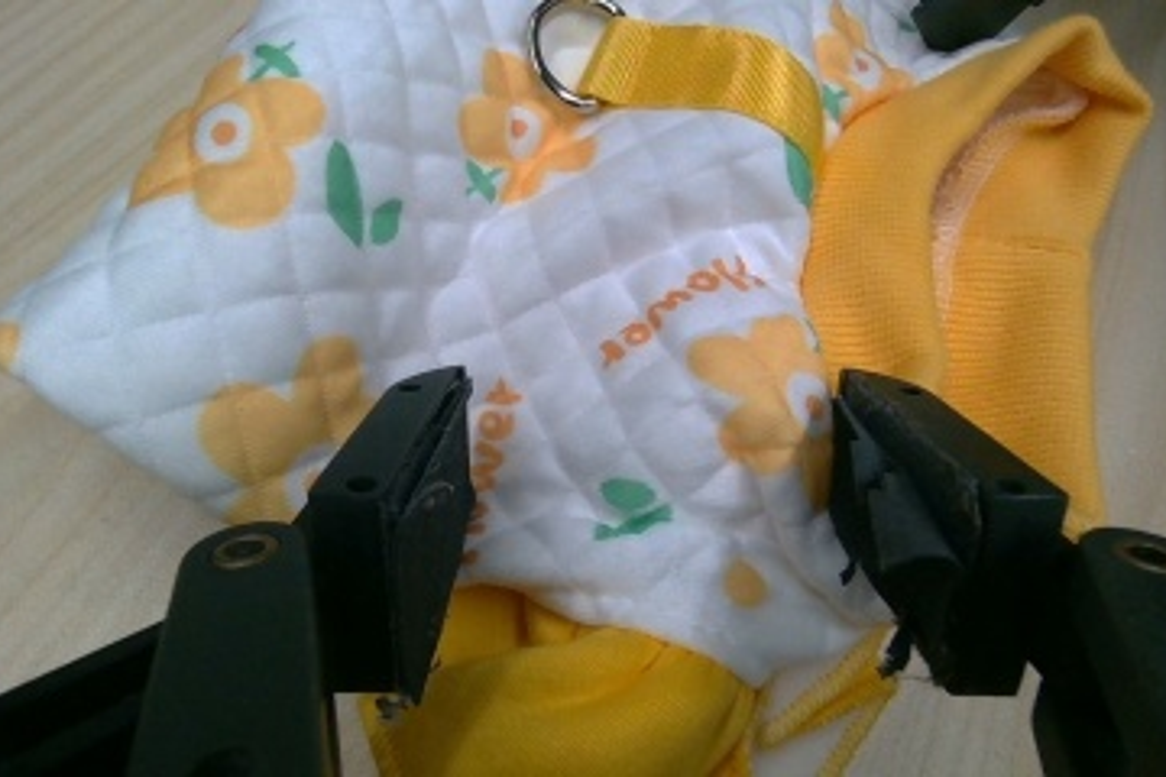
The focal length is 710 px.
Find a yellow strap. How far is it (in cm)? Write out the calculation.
Position in the image: (662, 66)
Edge pixels: (600, 39), (822, 120)
Span in pixels = √((822 - 600)² + (120 - 39)²) = 236 px
Real span ≈ 3.9 cm
Distance from the camera = focal length · real span / span in pixels = 710 · 3.9 / 236 = 11.7 cm
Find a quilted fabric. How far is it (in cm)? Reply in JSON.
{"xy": [380, 221], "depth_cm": 9.9}
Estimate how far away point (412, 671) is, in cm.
7.0
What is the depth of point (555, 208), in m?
0.107
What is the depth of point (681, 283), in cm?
9.7
